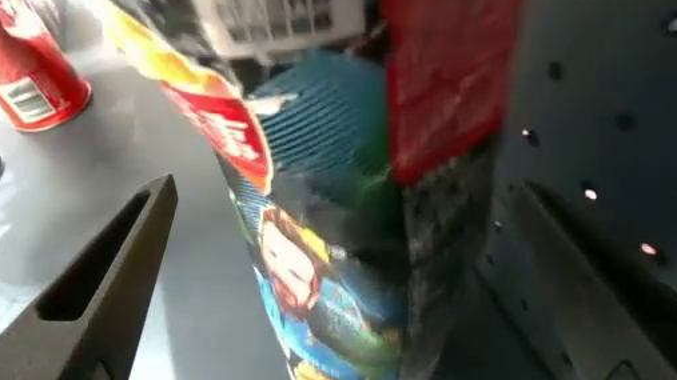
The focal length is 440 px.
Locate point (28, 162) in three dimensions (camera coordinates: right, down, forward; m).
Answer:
(-0.240, -0.022, 0.329)

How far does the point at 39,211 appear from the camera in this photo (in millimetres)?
296

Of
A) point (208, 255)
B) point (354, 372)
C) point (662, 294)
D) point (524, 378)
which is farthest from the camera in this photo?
point (208, 255)

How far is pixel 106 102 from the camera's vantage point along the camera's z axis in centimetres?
36.6

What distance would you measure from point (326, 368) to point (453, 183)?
7.8cm

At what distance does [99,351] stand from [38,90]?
11.92 inches

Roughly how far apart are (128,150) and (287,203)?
28.6 centimetres

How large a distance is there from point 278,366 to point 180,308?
67mm

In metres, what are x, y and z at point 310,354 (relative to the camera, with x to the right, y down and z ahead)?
(-0.009, 0.050, 0.131)

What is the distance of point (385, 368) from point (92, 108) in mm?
345

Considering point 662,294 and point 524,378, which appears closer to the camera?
point 662,294

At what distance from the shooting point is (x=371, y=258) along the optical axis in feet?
0.29

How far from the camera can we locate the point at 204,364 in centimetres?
22.0

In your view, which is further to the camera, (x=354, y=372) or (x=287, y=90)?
(x=354, y=372)

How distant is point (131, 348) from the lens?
0.09 metres

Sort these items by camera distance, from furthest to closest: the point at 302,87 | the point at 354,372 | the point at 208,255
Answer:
1. the point at 208,255
2. the point at 354,372
3. the point at 302,87

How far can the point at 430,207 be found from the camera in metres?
0.09

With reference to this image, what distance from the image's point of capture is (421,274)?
0.10m

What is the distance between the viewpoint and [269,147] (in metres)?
0.07

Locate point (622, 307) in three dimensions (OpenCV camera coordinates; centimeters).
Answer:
(5.1, 2.1, 8.1)

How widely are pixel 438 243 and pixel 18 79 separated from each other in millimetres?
324

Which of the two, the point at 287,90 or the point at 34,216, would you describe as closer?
the point at 287,90

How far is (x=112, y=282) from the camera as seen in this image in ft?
0.27
